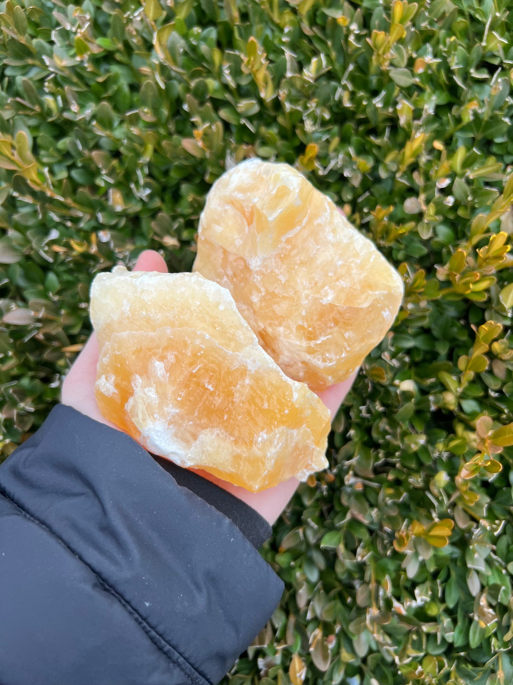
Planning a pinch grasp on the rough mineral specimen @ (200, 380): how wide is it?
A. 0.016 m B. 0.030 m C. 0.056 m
C.

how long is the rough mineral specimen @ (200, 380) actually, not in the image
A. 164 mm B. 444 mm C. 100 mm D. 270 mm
C.

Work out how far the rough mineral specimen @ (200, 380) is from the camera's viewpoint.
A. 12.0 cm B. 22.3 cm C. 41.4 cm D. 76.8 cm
B.

